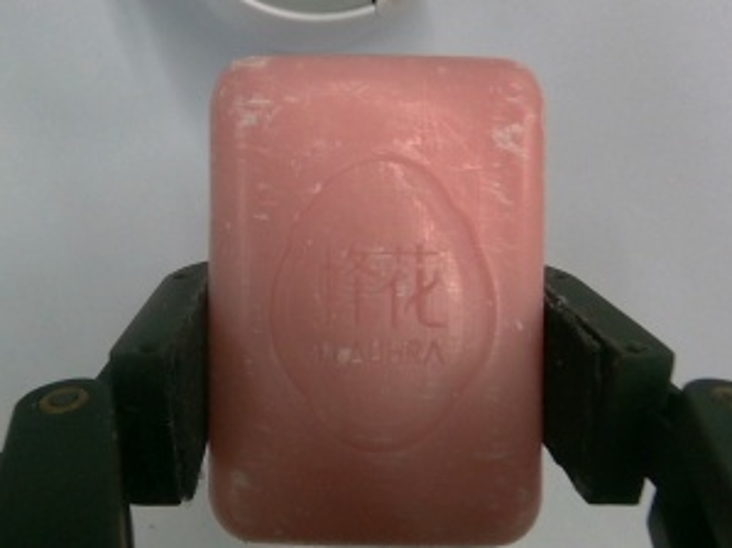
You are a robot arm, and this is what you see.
what depth is point (681,59) at
19.7cm
I'm checking: the pink soap bar at (375,297) further than 20cm from the camera? Yes or no?
No
Can you tell if point (522,99) is more than 20cm away from the camera? Yes or no?
No
